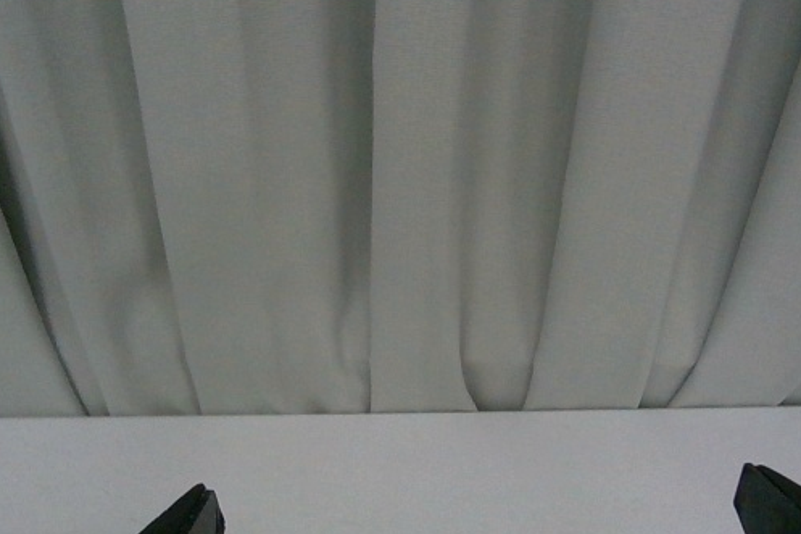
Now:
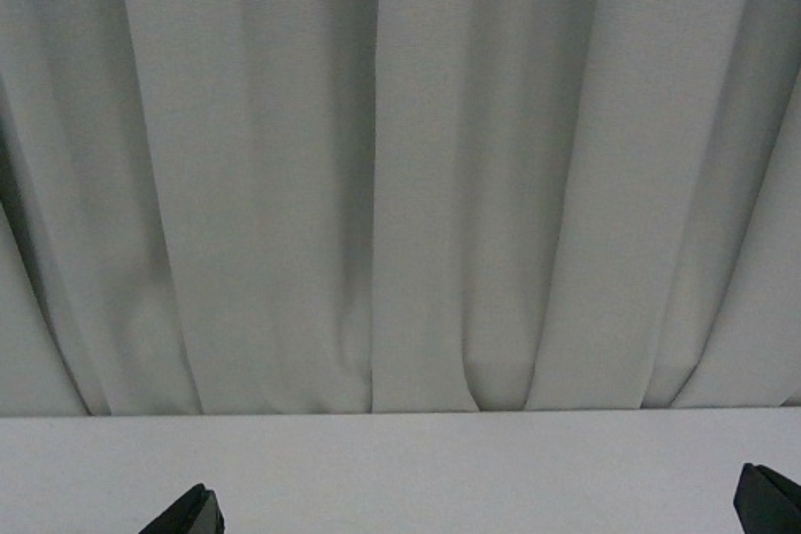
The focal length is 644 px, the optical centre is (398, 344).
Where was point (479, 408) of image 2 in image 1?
[477, 408]
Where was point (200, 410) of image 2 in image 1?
[198, 410]
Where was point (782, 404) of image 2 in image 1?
[780, 403]
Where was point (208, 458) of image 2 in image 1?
[207, 458]
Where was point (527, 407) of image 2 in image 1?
[526, 406]
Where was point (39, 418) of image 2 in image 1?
[38, 419]
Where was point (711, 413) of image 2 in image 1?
[710, 413]
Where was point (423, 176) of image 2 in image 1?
[420, 176]
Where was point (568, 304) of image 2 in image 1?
[566, 303]
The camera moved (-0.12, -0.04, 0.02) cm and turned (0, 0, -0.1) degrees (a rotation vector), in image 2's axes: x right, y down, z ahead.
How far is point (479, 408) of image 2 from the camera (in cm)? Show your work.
Same point in image 1: (477, 408)
Lens distortion: small
Corrected for the turn = (477, 408) rotated by (0, 0, 0.1) degrees = (477, 408)
Parallax in x = 477 - 479 = -2 px, too small to triangulate
Depth by eye ≈ 54.8 cm
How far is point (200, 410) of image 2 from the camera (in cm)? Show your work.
Same point in image 1: (198, 410)
Lens distortion: small
Corrected for the turn = (198, 410) rotated by (0, 0, 0.1) degrees = (198, 410)
Parallax in x = 198 - 200 = -2 px, too small to triangulate
Depth by eye ≈ 54.5 cm
